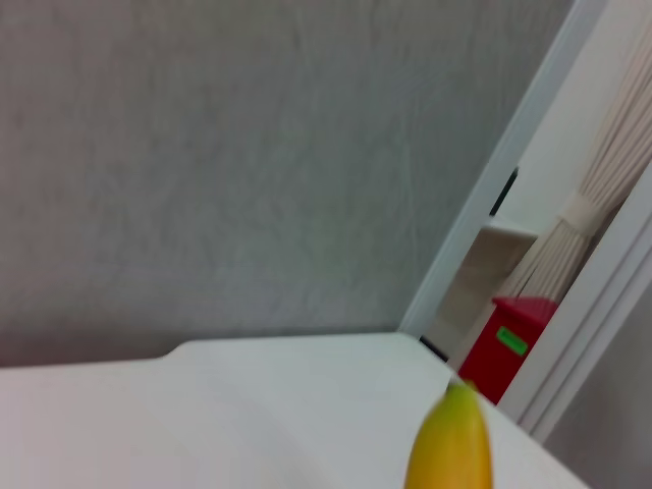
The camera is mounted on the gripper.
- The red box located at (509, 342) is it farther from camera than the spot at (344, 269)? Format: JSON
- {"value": true}
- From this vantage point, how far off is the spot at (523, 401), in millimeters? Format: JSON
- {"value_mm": 1523}
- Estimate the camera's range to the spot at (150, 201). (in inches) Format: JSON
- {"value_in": 19.8}
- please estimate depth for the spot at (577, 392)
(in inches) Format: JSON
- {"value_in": 57.5}
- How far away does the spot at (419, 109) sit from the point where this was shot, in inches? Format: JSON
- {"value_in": 25.3}
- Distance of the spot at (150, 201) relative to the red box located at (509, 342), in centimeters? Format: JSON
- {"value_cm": 133.6}
